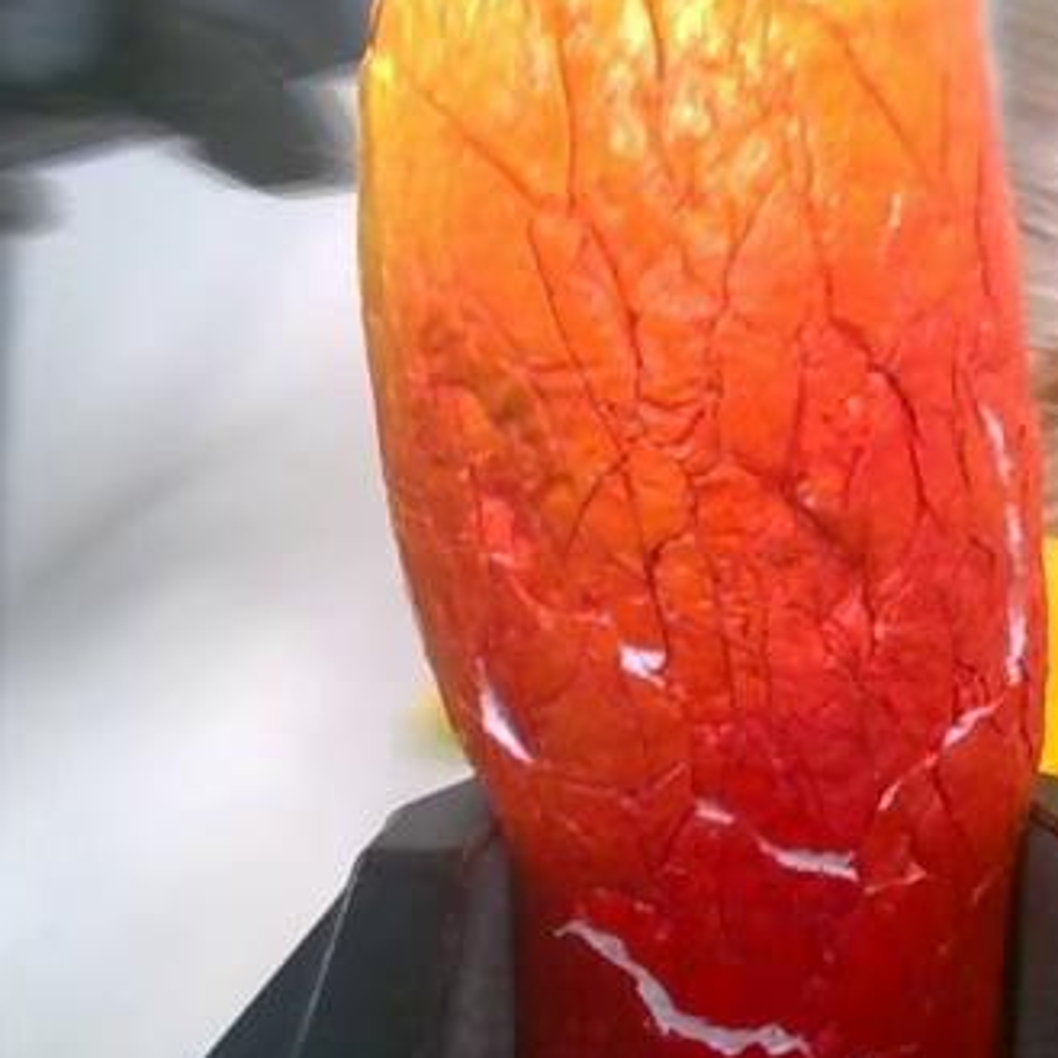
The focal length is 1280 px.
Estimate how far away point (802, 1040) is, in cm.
7.9
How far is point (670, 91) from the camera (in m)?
0.067
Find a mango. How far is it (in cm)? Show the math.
Pixel: (715, 612)
Opposite edges: (422, 636), (1039, 573)
Size in the image = sqrt((1039 - 422)^2 + (636 - 573)^2) = 620 px
Real size: about 3.8 cm
Depth = focal length * real size / size in the image = 1280 * 3.8 / 620 = 7.8 cm
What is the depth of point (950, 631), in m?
0.075
